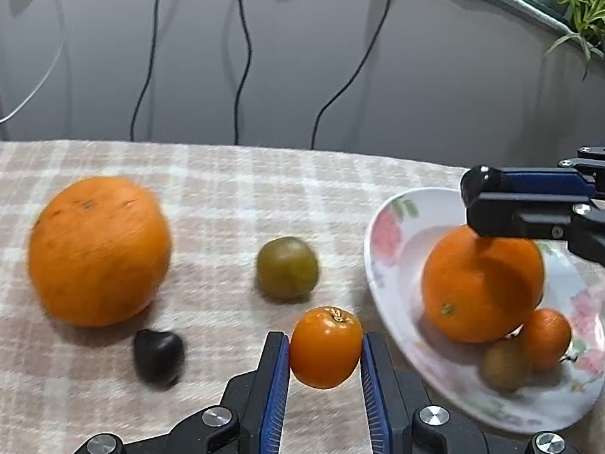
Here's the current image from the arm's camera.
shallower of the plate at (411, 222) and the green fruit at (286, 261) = green fruit
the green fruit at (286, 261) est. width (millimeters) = 32
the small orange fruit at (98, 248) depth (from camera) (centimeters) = 13.4
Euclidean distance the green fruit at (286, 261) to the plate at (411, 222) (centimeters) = 9.3
